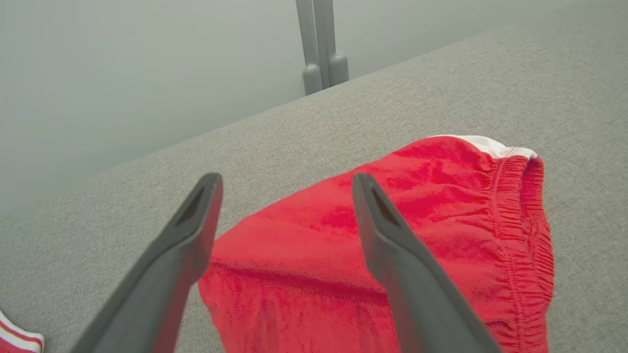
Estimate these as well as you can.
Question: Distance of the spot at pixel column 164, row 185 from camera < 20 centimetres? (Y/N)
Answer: N

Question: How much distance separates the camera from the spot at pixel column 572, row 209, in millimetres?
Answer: I'd say 277 millimetres.

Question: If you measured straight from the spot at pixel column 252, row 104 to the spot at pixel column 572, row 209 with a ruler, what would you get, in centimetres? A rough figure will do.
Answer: Looks like 58 centimetres.

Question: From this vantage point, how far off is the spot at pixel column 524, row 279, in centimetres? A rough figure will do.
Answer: About 19 centimetres from the camera.

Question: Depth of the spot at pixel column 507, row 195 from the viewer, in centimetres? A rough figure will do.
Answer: Maybe 24 centimetres.

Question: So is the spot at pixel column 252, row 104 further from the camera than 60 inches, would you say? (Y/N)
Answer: N

